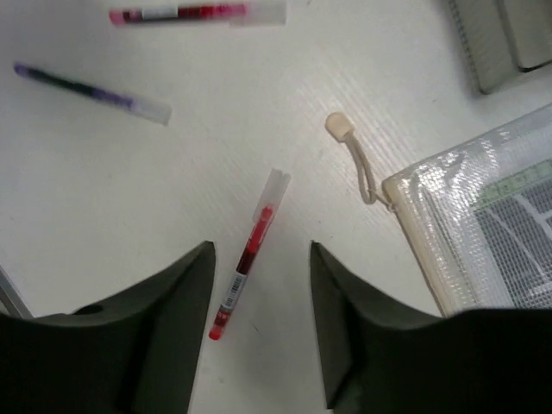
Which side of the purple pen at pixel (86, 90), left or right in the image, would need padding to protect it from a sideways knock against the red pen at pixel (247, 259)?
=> right
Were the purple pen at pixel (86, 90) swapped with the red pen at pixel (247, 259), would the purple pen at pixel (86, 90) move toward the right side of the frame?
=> yes
